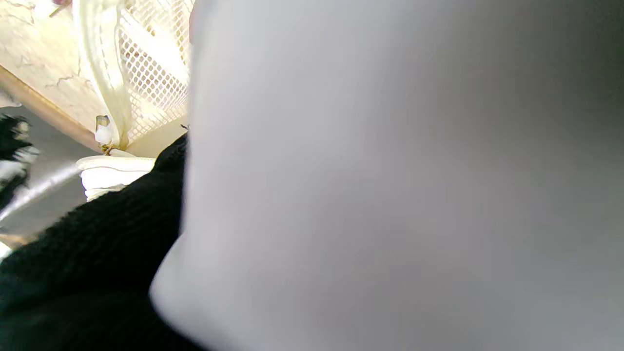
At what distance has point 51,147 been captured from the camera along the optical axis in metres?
0.493

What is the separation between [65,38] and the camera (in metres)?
0.355

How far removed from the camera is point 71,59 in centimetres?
39.0

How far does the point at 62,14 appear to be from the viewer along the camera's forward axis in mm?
311

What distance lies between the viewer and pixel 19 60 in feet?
1.652

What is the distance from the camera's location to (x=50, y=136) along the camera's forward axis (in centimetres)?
50.4

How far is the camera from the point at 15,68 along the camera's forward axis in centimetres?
51.9

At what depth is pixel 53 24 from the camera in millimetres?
340

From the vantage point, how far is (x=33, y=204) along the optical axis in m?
0.426

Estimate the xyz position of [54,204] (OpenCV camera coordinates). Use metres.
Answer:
(-0.415, 0.032, 0.435)
